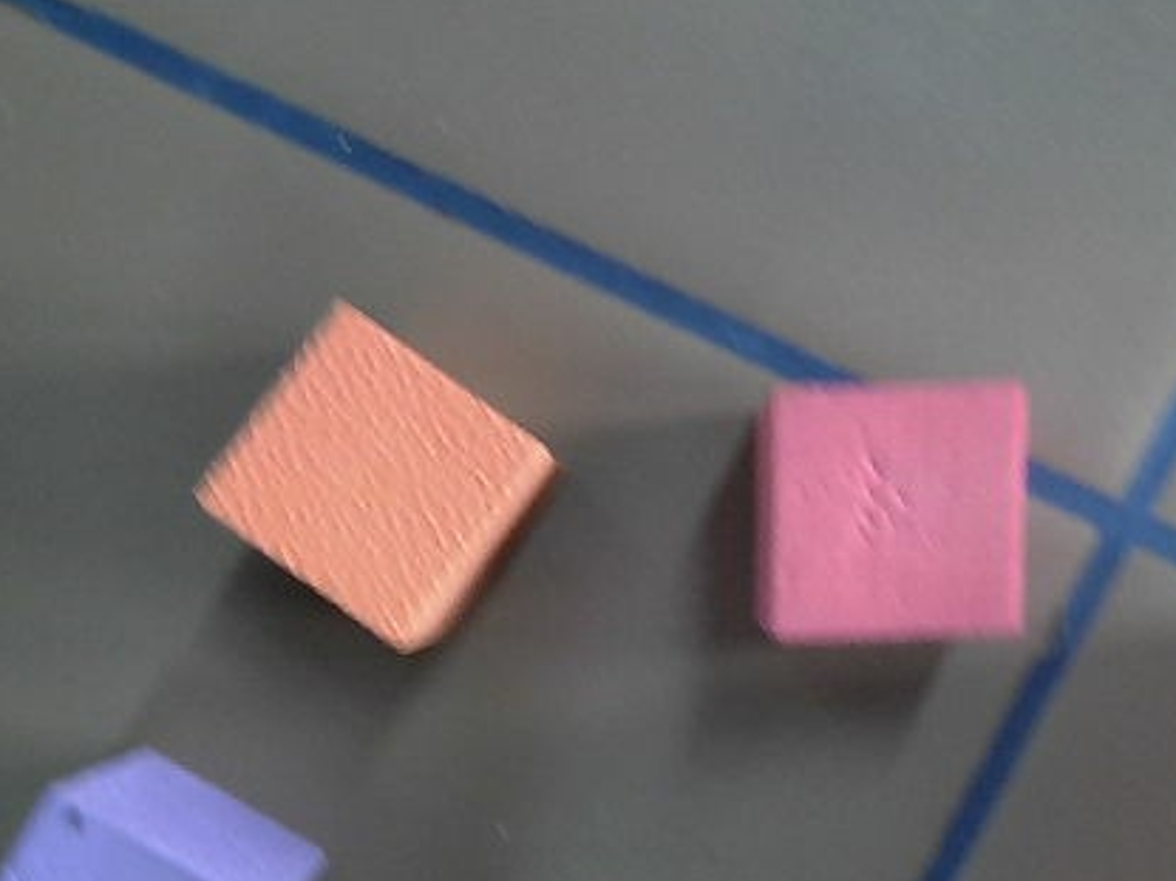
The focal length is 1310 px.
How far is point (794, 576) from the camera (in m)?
0.31
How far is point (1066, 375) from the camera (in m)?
0.37
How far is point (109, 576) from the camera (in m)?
0.37
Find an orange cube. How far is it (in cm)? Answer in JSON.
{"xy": [369, 477], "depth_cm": 30.9}
